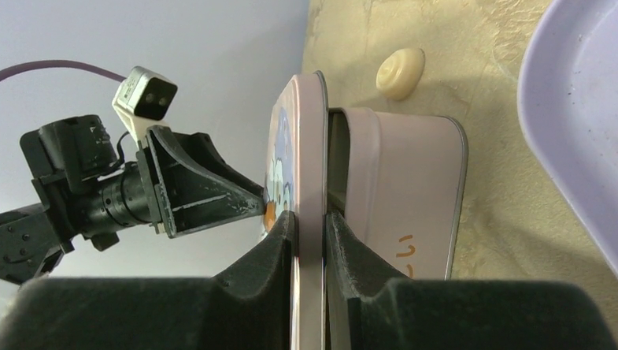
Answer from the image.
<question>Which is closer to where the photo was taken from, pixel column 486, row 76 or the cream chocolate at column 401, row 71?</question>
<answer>Pixel column 486, row 76 is in front.</answer>
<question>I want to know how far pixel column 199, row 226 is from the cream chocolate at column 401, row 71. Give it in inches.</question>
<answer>Looks like 8.5 inches.</answer>
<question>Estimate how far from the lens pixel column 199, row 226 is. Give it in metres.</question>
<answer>That's 0.307 metres.</answer>
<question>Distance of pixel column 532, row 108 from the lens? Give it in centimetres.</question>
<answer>Roughly 10.9 centimetres from the viewpoint.</answer>
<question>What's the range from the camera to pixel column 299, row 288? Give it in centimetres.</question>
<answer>It's roughly 13.9 centimetres from the lens.</answer>
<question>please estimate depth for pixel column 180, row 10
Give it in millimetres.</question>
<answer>464 millimetres.</answer>
